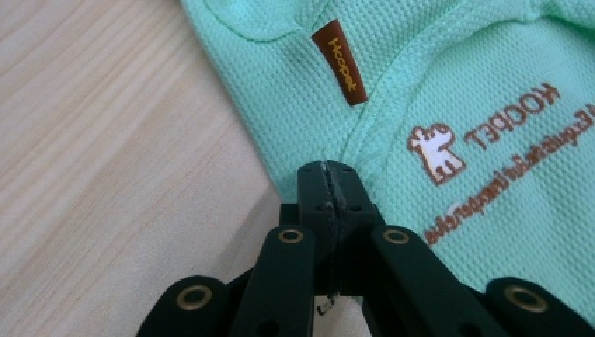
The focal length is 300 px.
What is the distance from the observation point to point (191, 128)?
11.9cm

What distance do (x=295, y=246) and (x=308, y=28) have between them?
85mm

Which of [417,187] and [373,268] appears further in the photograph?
[417,187]

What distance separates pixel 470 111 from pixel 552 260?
0.057 m

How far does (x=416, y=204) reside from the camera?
95 mm

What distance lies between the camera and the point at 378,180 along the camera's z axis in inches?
3.76

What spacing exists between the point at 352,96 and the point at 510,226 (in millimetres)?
68

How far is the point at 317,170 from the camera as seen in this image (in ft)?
0.302

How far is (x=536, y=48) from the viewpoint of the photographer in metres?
0.137

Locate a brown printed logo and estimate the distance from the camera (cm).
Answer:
(491, 131), 12.1 cm

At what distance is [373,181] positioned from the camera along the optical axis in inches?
3.74

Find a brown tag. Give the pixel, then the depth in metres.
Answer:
(340, 62), 0.105 metres

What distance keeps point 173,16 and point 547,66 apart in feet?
0.554

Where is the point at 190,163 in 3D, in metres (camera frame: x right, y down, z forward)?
(-0.040, -0.002, 0.114)

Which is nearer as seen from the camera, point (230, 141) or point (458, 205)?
point (458, 205)

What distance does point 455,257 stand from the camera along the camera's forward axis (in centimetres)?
9.1

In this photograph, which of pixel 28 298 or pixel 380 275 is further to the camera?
pixel 28 298

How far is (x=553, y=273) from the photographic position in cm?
9.1

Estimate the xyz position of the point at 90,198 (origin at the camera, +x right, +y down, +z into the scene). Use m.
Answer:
(-0.074, 0.011, 0.109)
